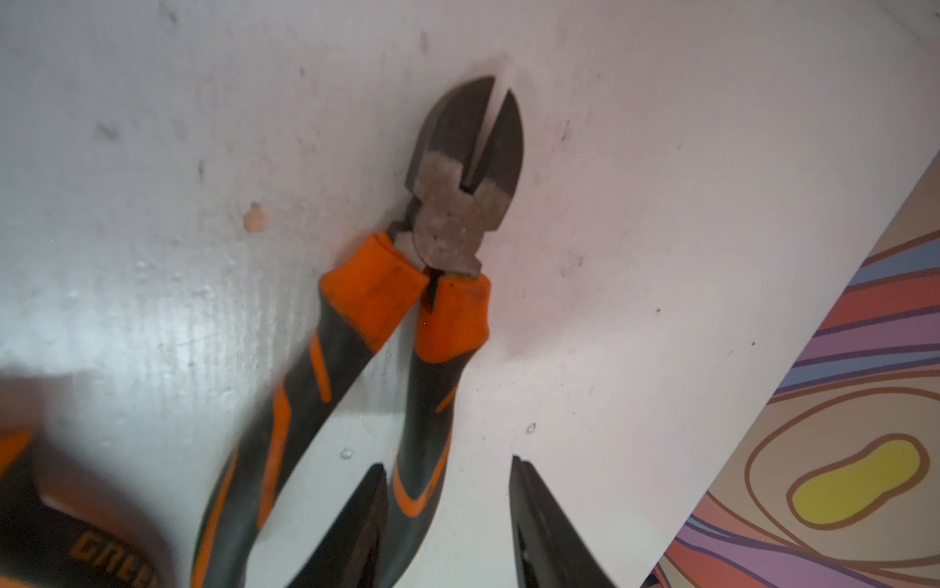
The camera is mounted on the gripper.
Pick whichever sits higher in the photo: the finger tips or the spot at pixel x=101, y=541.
the finger tips
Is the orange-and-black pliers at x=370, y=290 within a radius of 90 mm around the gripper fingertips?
yes
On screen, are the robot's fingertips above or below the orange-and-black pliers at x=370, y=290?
below
